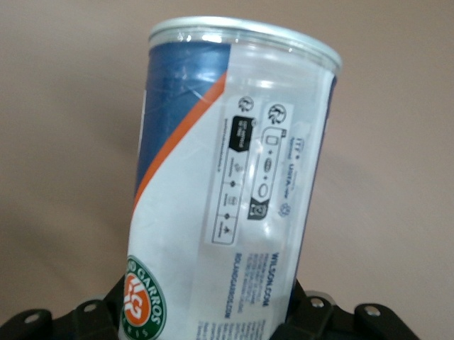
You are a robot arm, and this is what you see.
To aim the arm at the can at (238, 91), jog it 13 millimetres right and 93 millimetres up.
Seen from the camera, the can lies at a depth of 85 millimetres.
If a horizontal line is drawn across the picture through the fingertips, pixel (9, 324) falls below it.
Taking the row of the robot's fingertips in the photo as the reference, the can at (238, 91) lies above it.
